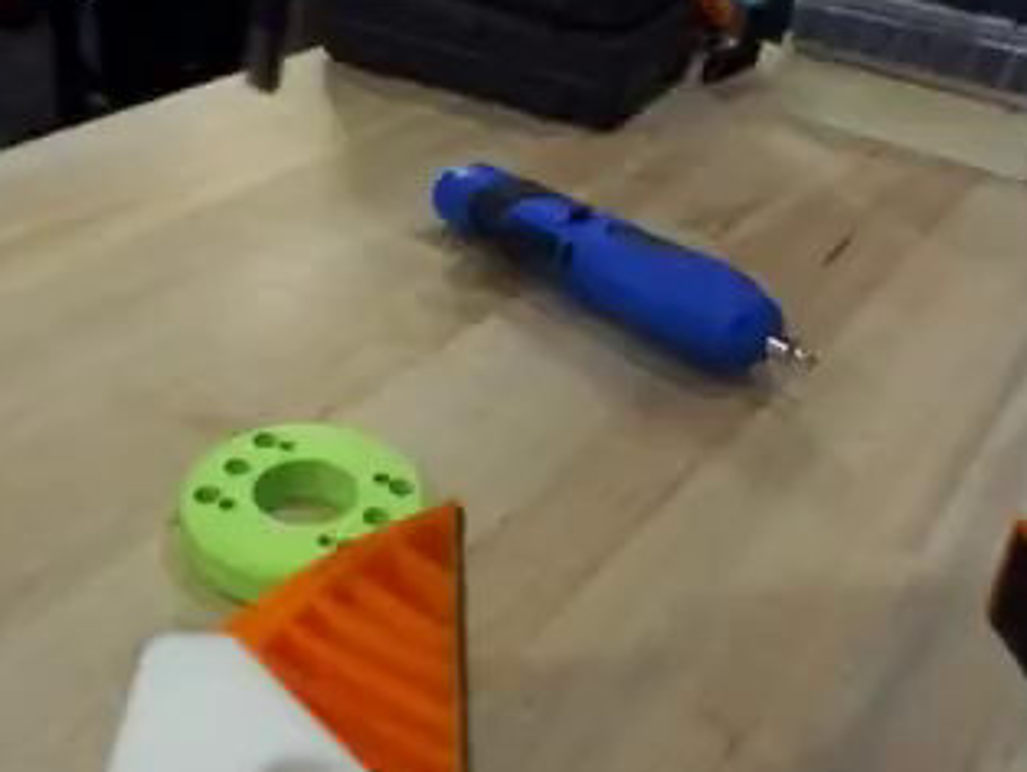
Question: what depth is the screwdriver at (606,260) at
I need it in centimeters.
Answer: About 56.4cm.

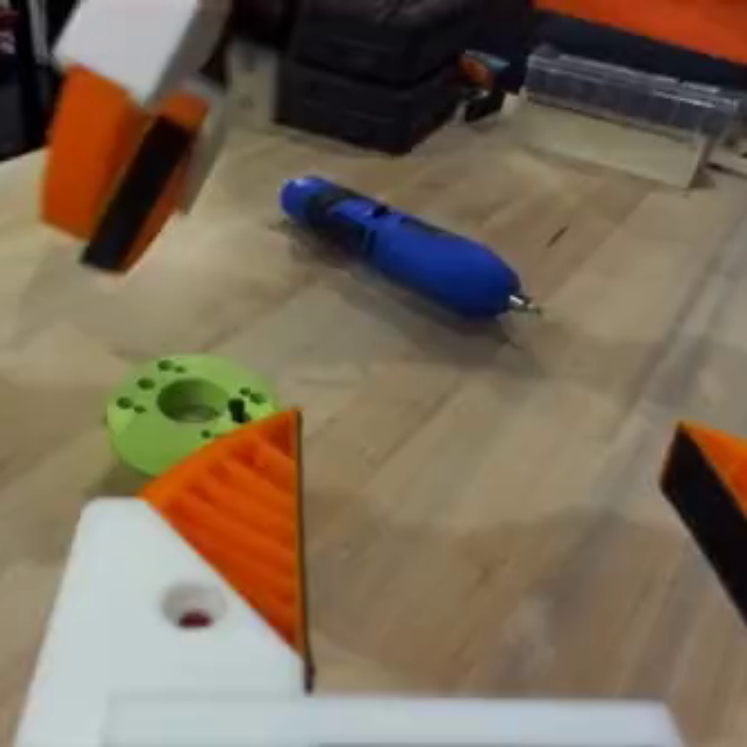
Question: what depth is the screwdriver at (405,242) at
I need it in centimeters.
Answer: About 56.2cm.

